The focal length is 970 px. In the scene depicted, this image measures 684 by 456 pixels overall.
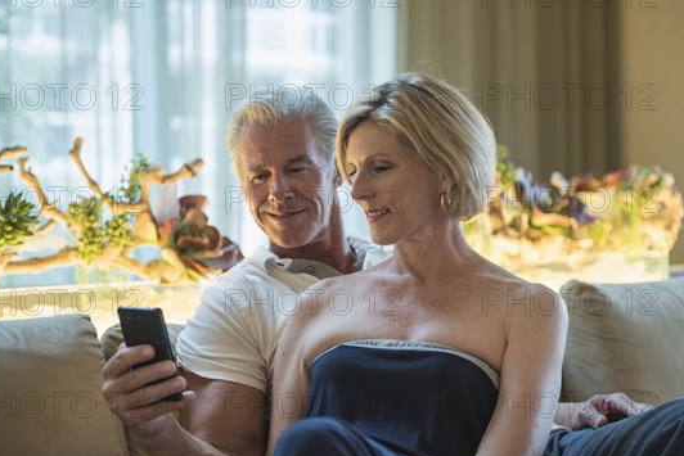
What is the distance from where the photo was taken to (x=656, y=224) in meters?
2.91

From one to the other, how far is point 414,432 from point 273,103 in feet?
2.67

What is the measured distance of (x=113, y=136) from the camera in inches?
143

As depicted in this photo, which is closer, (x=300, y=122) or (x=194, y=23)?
(x=300, y=122)

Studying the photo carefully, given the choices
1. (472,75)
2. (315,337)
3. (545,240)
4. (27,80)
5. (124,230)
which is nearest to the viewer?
(315,337)

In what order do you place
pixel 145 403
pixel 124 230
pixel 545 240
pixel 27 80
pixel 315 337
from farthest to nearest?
pixel 27 80, pixel 545 240, pixel 124 230, pixel 315 337, pixel 145 403

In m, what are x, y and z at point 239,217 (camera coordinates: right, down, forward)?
(-0.40, -0.04, 3.81)

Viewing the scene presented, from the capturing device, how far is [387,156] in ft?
5.84

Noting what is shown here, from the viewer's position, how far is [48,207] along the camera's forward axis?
2.35 m

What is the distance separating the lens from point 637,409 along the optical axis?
1.82m

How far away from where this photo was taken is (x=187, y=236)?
2353mm

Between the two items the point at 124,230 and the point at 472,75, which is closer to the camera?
the point at 124,230

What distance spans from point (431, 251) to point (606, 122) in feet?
9.77

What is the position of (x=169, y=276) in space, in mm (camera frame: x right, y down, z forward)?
(-427, 121, 2392)

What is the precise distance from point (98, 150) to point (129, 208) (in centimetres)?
128

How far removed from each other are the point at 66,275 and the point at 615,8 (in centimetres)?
271

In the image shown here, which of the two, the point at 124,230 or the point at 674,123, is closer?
the point at 124,230

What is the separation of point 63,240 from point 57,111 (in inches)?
49.8

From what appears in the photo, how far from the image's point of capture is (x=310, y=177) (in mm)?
2076

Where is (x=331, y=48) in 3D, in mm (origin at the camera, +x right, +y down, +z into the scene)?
(-45, -742, 3992)

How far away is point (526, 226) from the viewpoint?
2810 mm

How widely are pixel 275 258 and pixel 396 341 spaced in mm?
440

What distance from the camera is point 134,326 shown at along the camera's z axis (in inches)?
59.6
